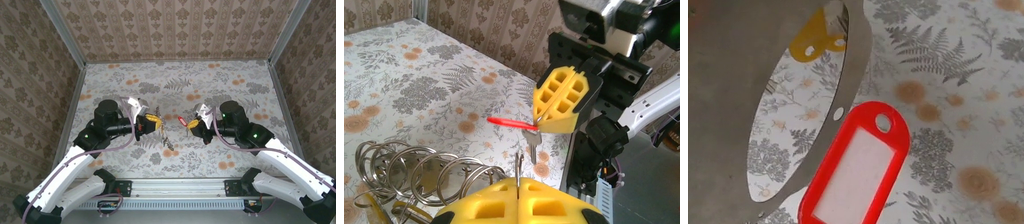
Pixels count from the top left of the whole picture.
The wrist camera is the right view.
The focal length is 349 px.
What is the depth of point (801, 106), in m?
0.47
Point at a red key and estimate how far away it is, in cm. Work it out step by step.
Location: (853, 175)
Endpoints: (821, 162), (888, 195)
Size in the image = sqrt((888 - 821)^2 + (195 - 162)^2) = 75 px
Real size ≈ 2.2 cm
Distance = focal length * real size / size in the image = 349 * 2.2 / 75 = 10.2 cm
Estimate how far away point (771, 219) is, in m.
0.37
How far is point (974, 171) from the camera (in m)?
0.37
